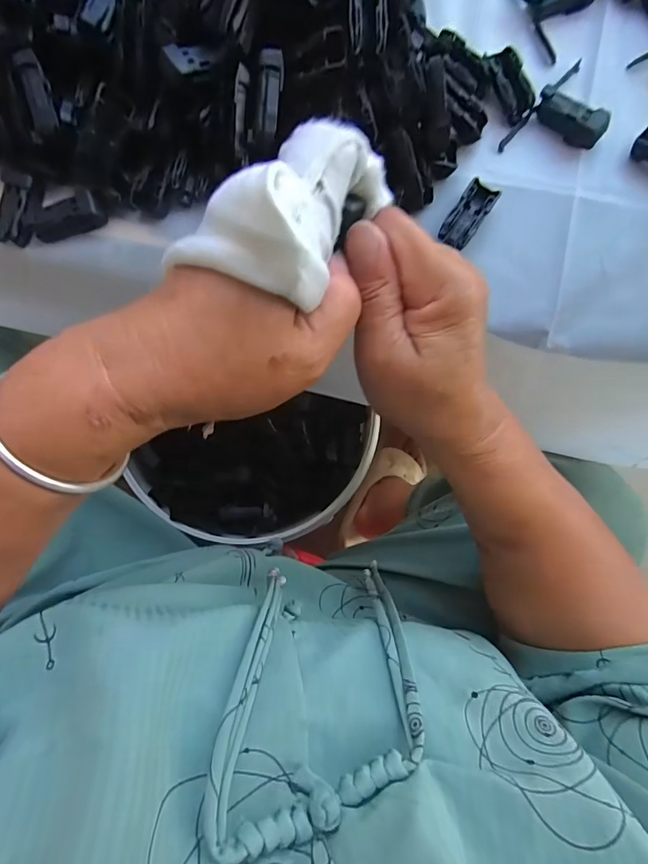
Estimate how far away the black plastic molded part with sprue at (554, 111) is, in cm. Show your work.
Edges: (568, 70), (502, 152)
Physical size ~ 7.0 cm
Size in the image = sqrt((568 - 502)**2 + (152 - 70)**2) = 105 px
Focal length ~ 430 px
Depth = focal length * physical size / size in the image = 430 * 7.0 / 105 = 28.7 cm
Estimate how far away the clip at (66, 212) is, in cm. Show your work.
Edges: (35, 237), (97, 205)
Physical size ~ 4.5 cm
Size in the image = sqrt((97 - 35)**2 + (237 - 205)**2) = 70 px
Depth = focal length * physical size / size in the image = 430 * 4.5 / 70 = 27.6 cm
